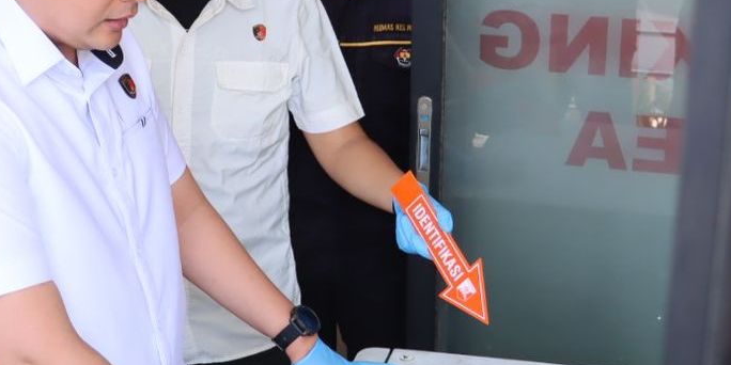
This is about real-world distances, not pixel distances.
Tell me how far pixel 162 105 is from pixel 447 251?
0.67 m

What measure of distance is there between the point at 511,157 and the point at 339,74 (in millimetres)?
381

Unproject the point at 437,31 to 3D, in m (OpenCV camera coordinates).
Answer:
(0.12, -0.26, 2.14)

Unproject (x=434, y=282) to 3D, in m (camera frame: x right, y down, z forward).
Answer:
(0.13, 0.18, 2.28)

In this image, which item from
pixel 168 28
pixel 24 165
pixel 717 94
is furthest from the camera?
pixel 168 28

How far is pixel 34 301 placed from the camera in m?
1.17

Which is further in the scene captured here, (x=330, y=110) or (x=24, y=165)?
(x=330, y=110)

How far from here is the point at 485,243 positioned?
7.63 feet

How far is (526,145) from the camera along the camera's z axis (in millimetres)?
2245

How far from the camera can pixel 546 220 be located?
7.49 ft

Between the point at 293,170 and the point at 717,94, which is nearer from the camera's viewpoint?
the point at 717,94

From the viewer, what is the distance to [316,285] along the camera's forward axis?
2.34m

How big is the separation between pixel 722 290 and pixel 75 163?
971 millimetres

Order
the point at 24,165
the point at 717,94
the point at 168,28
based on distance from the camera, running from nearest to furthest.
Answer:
1. the point at 717,94
2. the point at 24,165
3. the point at 168,28

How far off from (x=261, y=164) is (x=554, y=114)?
538 millimetres

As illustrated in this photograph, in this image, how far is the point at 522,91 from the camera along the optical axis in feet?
7.26

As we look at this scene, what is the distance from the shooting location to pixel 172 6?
6.70 ft

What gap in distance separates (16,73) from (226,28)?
2.54ft

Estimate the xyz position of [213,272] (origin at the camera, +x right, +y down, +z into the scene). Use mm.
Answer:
(-201, 119, 1626)

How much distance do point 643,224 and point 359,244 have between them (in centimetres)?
53

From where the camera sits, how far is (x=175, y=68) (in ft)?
6.63

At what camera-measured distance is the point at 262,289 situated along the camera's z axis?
162cm
